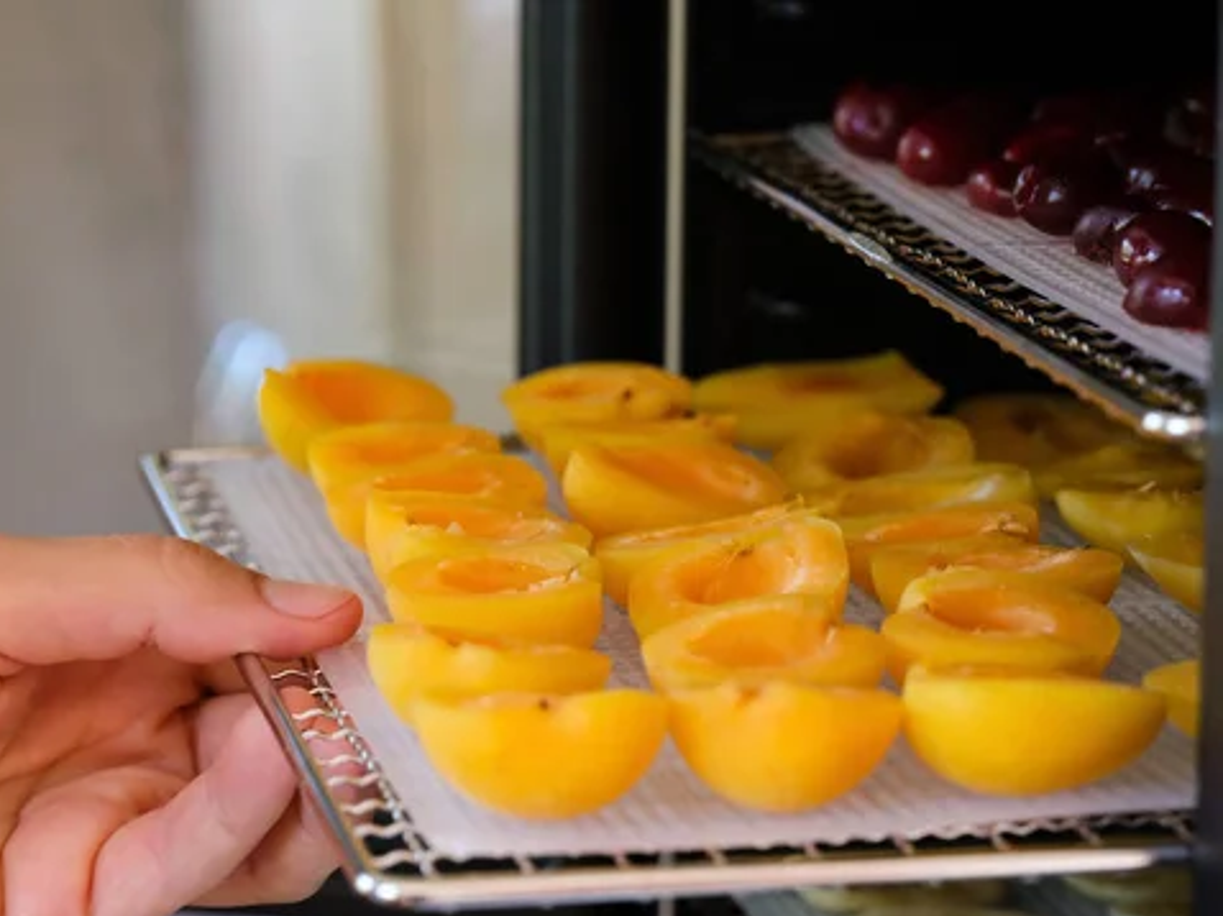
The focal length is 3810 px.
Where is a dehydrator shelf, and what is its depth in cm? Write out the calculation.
Pixel: (610, 848)
Edges: (149, 487), (1178, 855)
Apparent size = √((1178 - 149)² + (855 - 487)²) = 1093 px
Real size ≈ 20.5 cm
Distance from the camera = focal length · real size / apparent size = 3810 · 20.5 / 1093 = 71.5 cm
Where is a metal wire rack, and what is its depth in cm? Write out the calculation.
Pixel: (587, 878)
Edges: (249, 687), (1178, 855)
Apparent size = √((1178 - 249)² + (855 - 687)²) = 944 px
Real size ≈ 17.4 cm
Distance from the camera = focal length · real size / apparent size = 3810 · 17.4 / 944 = 70.2 cm
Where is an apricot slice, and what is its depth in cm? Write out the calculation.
Pixel: (1027, 727)
Edges: (904, 722), (1157, 733)
Apparent size = √((1157 - 904)² + (733 - 722)²) = 253 px
Real size ≈ 4.7 cm
Distance from the camera = focal length · real size / apparent size = 3810 · 4.7 / 253 = 70.8 cm
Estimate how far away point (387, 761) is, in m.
0.752
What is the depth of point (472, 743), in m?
0.707
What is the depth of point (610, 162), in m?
1.014
